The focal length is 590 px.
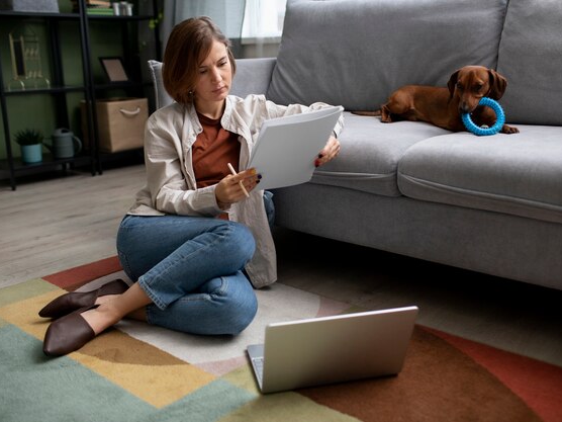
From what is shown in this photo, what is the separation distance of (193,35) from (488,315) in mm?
1055

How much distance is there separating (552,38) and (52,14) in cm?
255

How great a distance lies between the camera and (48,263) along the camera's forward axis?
202 centimetres

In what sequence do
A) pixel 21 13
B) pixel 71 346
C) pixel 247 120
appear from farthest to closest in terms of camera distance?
pixel 21 13, pixel 247 120, pixel 71 346

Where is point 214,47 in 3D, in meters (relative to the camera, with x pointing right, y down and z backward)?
(-0.16, -0.40, -1.46)

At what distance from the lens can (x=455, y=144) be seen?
1558mm

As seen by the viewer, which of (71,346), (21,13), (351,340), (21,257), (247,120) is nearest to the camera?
(351,340)

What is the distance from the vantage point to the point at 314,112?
1340mm

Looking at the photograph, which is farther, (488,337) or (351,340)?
(488,337)

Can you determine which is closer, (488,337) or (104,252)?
(488,337)

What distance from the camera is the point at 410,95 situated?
2053 mm

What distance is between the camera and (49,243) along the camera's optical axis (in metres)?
2.24

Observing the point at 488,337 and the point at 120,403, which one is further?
the point at 488,337

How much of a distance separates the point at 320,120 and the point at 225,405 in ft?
2.15

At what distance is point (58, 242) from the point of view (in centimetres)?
225

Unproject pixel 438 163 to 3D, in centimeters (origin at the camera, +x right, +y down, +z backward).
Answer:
(40, -12, -151)

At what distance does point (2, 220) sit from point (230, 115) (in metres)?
1.44

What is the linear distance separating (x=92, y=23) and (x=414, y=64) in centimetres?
241

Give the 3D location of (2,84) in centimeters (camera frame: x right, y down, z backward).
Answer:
(-141, -64, -301)

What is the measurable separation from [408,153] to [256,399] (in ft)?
2.54

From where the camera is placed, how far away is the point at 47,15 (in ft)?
10.5

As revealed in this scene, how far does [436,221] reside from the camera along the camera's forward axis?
1.57m

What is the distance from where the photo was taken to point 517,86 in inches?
75.0
